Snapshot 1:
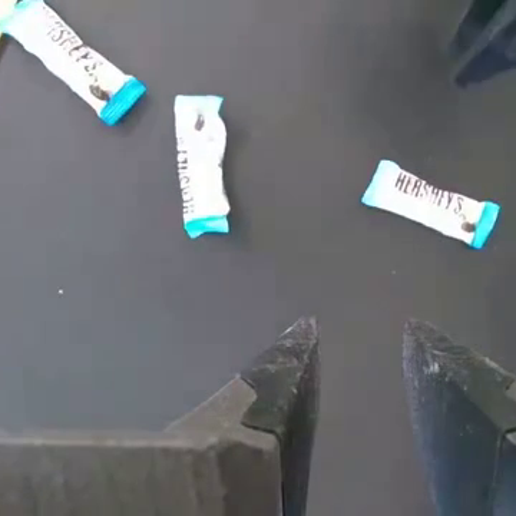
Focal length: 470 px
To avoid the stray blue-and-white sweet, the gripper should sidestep left.
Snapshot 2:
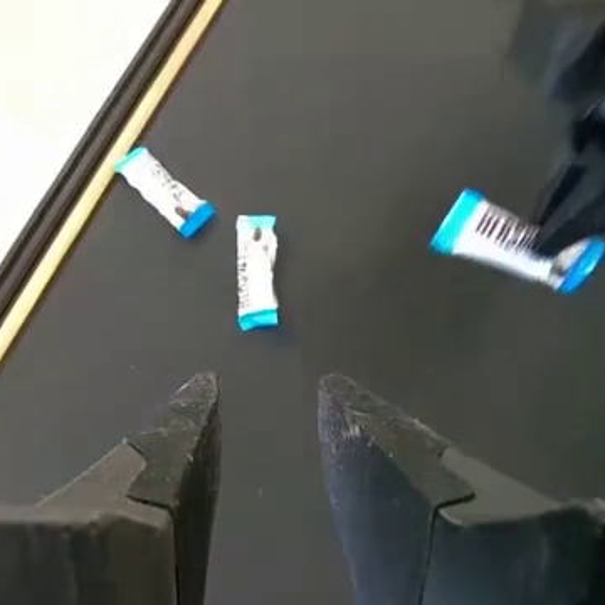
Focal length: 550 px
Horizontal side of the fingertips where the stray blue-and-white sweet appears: left
